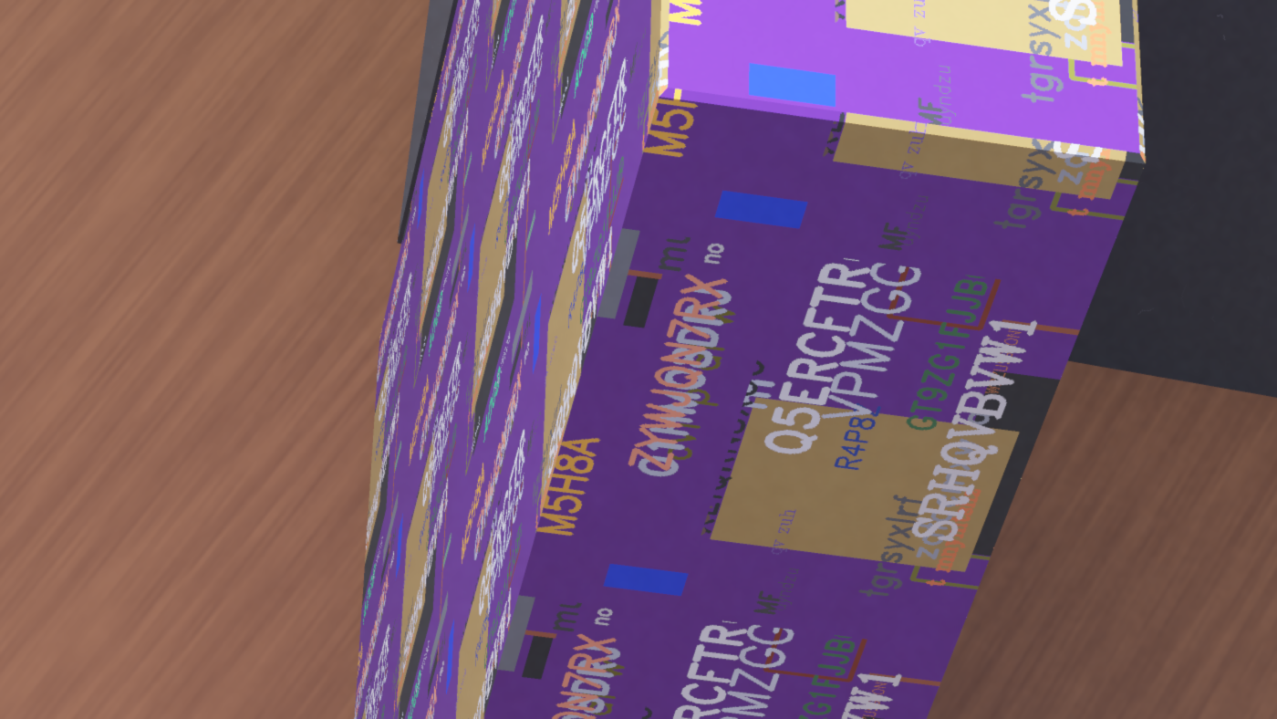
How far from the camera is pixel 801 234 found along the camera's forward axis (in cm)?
61.3

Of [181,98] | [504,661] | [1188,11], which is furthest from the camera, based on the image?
[181,98]

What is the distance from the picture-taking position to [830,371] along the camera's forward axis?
632 millimetres

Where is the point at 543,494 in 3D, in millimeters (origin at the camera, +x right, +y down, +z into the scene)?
(-12, 17, 656)

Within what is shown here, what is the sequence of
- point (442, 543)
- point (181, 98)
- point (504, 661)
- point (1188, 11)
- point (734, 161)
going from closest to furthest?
point (734, 161) → point (504, 661) → point (442, 543) → point (1188, 11) → point (181, 98)

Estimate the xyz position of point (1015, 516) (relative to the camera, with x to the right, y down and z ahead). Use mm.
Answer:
(66, 28, 937)

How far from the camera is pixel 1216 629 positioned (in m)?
0.930

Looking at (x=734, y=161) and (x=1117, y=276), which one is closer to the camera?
(x=734, y=161)

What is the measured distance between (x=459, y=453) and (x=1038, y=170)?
7.17 inches

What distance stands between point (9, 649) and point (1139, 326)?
213mm

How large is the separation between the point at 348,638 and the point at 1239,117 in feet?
0.575

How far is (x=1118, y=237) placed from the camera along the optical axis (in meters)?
0.935

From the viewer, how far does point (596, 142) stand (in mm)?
649

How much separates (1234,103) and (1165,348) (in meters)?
0.066

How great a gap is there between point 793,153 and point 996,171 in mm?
23

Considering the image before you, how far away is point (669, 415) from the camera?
2.097 ft

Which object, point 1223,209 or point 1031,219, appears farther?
point 1223,209

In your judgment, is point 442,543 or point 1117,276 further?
point 1117,276

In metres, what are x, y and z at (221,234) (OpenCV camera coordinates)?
(-0.074, -0.022, 0.944)

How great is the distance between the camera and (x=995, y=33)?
1.998ft

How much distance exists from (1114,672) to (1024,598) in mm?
21

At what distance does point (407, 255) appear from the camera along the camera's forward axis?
0.900 meters

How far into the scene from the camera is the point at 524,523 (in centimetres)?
67.2
